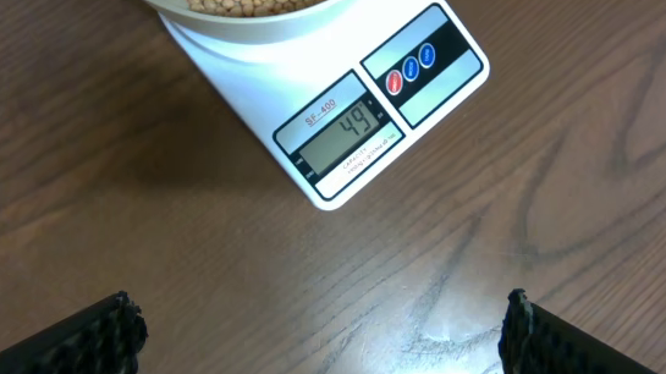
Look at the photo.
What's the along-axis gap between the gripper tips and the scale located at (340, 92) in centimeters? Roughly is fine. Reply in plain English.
Depth-wise, along the approach, the scale lies in front of the fingers by 18 cm.
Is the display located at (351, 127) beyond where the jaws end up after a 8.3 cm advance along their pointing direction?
yes
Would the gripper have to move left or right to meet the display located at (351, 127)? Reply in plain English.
The side of the gripper that the display located at (351, 127) is on is the right.
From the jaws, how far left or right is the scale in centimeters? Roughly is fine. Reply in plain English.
Compared with the fingertips, the scale sits off to the side by 1 cm right.
